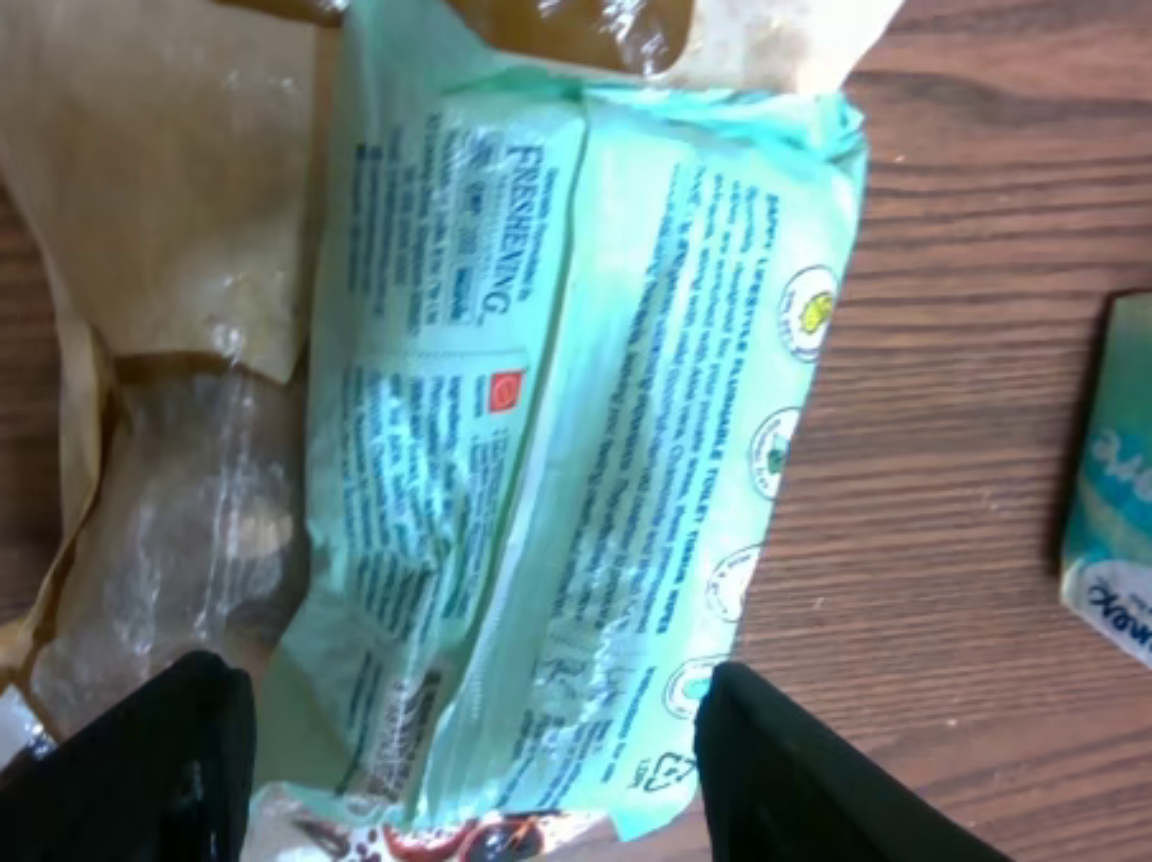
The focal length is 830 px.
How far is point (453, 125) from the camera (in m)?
0.089
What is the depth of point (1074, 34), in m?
0.143
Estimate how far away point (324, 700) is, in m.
0.122
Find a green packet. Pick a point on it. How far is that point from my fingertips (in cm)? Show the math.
Where the fingertips would meet: pixel (459, 698), depth ≈ 9.5 cm
Green packet: pixel (593, 230), depth ≈ 9.4 cm
Ahead = object depth - fingertip depth = 9.4 - 9.5 = -0.1 cm
Right of the fingertips ≈ 1.5 cm
Down from the fingertips ≈ -5.4 cm
Total distance = √(ahead² + right² + down²) = √((-0.1)² + 1.5² + (-5.4)²) = 5.6 cm
